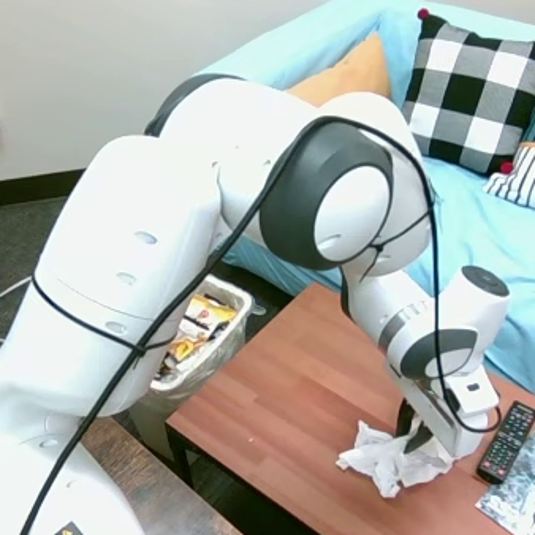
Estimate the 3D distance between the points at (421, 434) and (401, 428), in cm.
5.2
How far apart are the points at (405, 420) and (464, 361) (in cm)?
22.6
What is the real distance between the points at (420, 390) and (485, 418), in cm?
10.6
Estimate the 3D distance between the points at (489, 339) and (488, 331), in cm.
1.9
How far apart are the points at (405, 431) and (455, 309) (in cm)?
31.3
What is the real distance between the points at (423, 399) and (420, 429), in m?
0.06
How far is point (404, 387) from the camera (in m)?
0.96
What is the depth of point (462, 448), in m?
0.86
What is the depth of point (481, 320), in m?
0.78
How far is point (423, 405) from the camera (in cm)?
92.1
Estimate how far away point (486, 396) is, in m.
0.84
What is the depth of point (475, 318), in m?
0.77
